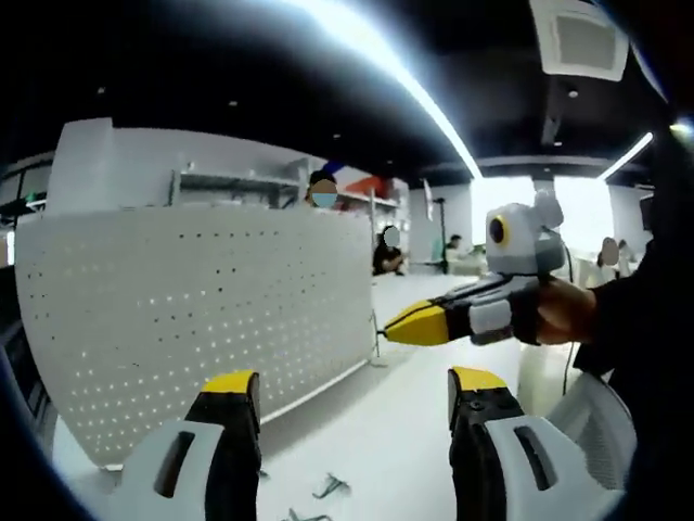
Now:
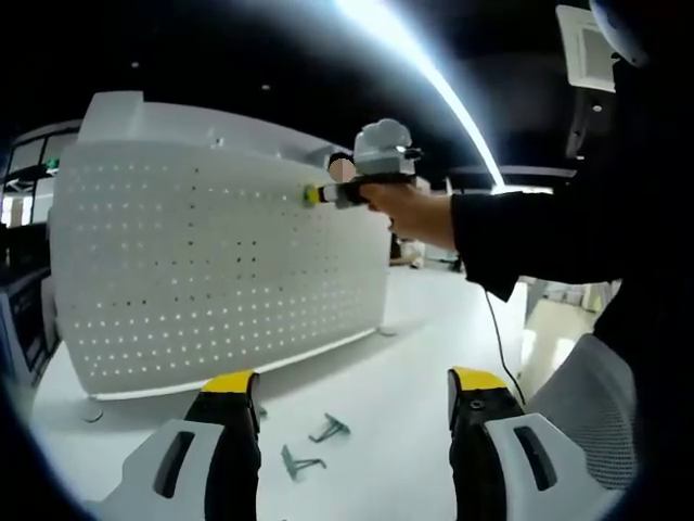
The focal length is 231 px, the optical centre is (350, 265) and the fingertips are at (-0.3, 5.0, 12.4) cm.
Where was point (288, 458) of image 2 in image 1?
[294, 518]
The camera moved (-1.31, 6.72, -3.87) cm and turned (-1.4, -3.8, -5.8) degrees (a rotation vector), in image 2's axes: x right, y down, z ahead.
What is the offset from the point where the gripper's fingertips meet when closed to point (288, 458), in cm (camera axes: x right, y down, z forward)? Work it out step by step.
Same point in image 1: (294, 518)
Lens distortion: too large to triangulate
Depth by eye: about 17.7 cm
Right of the camera: about -6.7 cm
Down from the camera: about 20.8 cm
Offset = (right, down, depth) - fingertips = (-6.7, 20.8, 17.7) - (-0.3, 5.0, 12.4) = (-6.4, 15.8, 5.3) cm
Between the fingers? no
